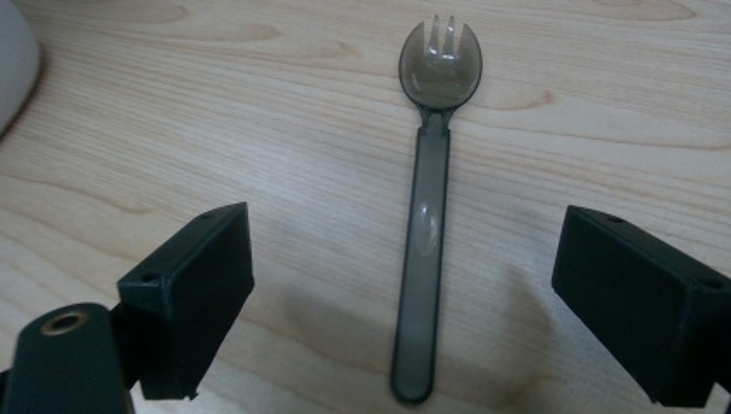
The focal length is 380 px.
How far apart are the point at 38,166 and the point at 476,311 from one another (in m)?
0.17

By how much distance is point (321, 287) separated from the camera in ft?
0.37

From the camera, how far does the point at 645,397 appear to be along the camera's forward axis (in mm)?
95

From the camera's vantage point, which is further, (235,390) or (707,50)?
(707,50)

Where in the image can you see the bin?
[14, 59]

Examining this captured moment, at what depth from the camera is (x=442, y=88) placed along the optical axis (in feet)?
0.45

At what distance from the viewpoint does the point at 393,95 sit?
14.5cm

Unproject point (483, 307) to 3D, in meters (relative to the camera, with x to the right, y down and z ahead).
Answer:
(0.034, 0.029, 0.108)

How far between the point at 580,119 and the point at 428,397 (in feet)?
0.35

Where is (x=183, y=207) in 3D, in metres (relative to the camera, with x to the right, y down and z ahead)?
(-0.063, 0.000, 0.130)

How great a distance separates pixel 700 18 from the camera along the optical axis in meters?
0.15

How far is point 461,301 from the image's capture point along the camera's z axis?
0.11 meters

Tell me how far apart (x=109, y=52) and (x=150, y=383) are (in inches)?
6.54

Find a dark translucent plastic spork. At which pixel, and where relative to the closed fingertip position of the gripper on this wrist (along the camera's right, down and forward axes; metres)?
[428, 221], offset (0.011, -0.002, 0.006)

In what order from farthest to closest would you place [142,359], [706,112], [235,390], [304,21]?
1. [304,21]
2. [706,112]
3. [235,390]
4. [142,359]

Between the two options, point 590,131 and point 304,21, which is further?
point 304,21

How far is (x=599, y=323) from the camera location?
7.7 centimetres

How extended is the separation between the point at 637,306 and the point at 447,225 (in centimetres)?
5.9

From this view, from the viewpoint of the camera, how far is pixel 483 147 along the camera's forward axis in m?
0.13
